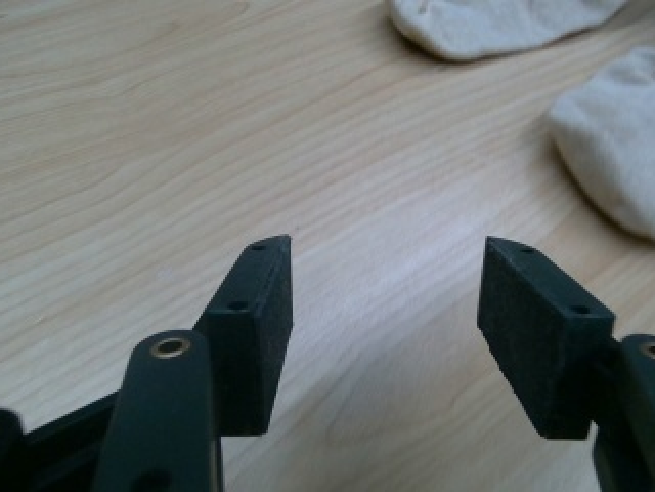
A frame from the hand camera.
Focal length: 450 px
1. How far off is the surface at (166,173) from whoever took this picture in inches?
roughly 6.9 inches
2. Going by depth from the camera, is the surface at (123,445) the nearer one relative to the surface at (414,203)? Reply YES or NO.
YES
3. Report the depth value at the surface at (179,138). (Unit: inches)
roughly 7.4 inches
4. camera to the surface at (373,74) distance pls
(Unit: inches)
roughly 8.4 inches
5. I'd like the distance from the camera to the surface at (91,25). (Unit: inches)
roughly 9.5 inches
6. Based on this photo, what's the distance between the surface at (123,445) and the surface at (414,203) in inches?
roughly 5.3 inches
